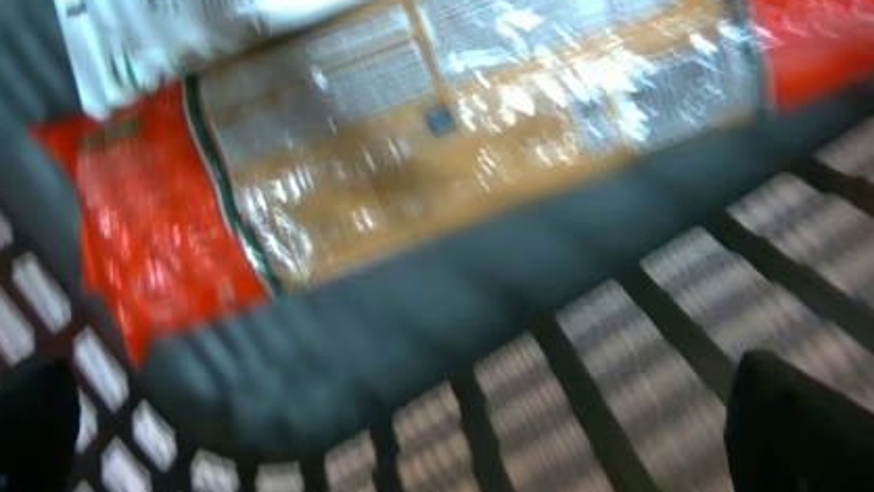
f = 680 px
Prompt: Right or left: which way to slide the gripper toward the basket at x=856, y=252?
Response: Right.

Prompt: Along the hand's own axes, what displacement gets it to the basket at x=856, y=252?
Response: Right by 0.136m, then down by 0.041m, then forward by 0.092m.

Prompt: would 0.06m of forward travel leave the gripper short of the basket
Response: Yes.

